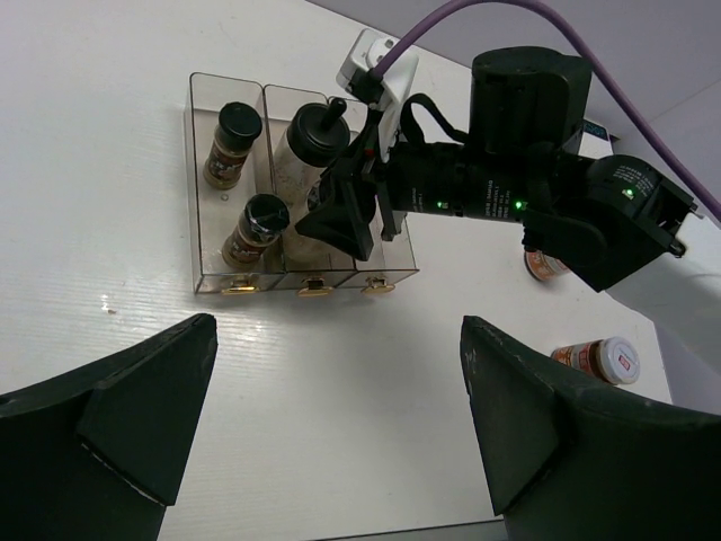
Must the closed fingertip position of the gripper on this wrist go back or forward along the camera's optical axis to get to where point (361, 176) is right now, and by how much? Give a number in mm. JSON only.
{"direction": "forward", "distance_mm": 181}

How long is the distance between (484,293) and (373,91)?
1.308 ft

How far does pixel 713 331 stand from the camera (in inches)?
10.88

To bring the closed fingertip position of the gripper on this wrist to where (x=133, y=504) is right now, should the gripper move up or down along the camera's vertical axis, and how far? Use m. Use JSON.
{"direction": "down", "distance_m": 0.033}

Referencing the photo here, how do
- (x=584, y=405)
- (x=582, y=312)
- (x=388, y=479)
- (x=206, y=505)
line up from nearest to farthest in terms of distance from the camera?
(x=584, y=405)
(x=206, y=505)
(x=388, y=479)
(x=582, y=312)

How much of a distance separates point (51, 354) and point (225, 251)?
181mm

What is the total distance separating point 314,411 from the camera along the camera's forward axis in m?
0.470

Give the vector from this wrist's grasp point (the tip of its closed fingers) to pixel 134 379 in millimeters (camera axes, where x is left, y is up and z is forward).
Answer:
(42, -6, -54)

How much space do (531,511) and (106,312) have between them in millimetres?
420

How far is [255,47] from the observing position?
580 mm

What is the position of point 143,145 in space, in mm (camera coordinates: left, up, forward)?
(226, 140, 477)

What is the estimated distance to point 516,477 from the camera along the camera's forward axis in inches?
3.84

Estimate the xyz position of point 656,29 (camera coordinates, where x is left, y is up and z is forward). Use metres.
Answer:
(-0.491, 0.395, 0.706)

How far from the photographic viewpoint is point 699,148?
32.18 inches

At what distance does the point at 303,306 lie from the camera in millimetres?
501

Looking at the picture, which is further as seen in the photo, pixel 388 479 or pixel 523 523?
pixel 388 479

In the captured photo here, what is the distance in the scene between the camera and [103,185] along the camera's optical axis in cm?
44.6

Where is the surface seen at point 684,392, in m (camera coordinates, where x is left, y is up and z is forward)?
(-0.584, -0.207, 0.768)

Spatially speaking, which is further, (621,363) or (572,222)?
(621,363)

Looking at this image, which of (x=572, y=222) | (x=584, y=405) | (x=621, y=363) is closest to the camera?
(x=584, y=405)

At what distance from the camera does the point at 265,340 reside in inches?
18.52

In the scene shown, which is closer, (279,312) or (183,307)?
(183,307)

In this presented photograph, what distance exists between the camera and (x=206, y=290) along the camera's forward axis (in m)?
0.448

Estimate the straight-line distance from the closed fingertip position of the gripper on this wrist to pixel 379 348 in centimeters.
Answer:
38.6

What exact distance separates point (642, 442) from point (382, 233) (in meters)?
0.337

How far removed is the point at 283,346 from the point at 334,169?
0.226m

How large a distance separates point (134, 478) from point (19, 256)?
0.399 metres
